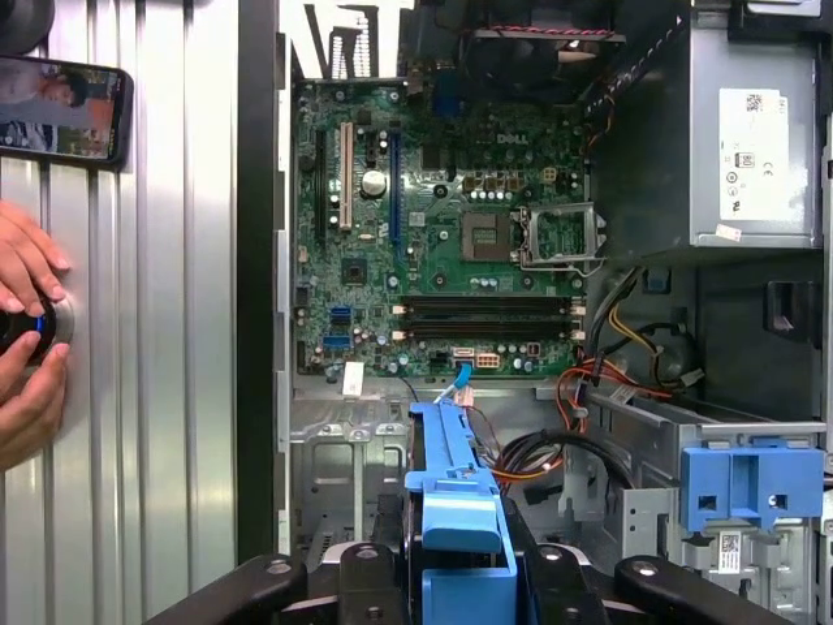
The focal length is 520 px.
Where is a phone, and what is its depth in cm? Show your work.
Position in the image: (65, 111)
Endpoints: (56, 161), (68, 63)
Size in the image = √((68 - 56)² + (161 - 63)²) = 99 px
Physical size ≈ 8.1 cm
Depth = focal length · physical size / size in the image = 520 · 8.1 / 99 = 42.5 cm
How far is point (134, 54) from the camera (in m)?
0.434
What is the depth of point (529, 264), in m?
0.436
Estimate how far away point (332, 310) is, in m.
0.423
